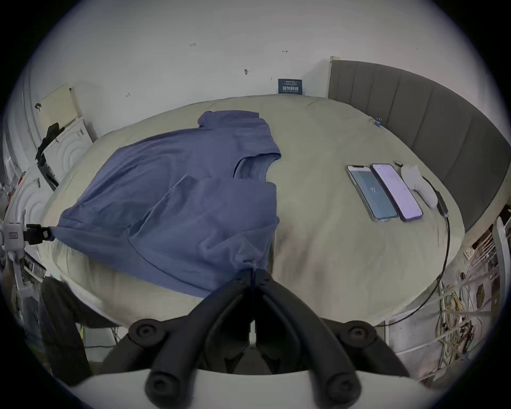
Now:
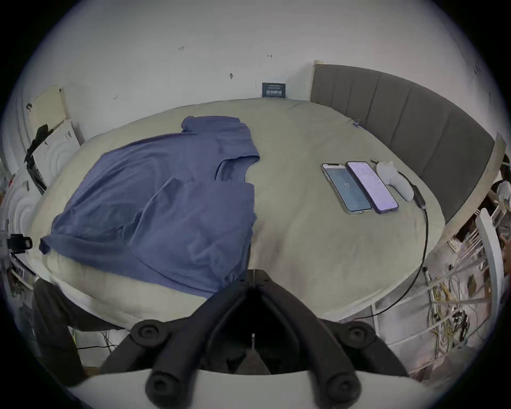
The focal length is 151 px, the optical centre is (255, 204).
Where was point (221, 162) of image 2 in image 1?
[239, 159]
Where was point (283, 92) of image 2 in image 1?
[299, 89]
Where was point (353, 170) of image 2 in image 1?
[378, 174]
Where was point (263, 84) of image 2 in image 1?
[279, 80]
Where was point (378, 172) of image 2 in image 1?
[402, 176]
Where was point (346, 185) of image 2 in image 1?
[372, 188]
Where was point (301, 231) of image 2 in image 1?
[328, 239]
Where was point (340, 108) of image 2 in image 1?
[360, 106]
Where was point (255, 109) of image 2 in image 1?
[273, 105]
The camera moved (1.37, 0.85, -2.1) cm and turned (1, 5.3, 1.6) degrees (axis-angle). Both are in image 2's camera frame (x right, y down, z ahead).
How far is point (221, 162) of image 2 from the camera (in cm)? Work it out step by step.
Same point in image 1: (239, 159)
Lens distortion: small
Without the rotation = (239, 159) rotated by (-1, -5.3, -1.6) degrees = (224, 162)
Disparity in x = 224 − 221 = 3 px, too small to triangulate
Depth by eye ≈ 32.0 cm
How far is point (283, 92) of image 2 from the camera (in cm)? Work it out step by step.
Same point in image 1: (299, 89)
Lens distortion: too large to triangulate
Depth by eye ≈ 92.6 cm
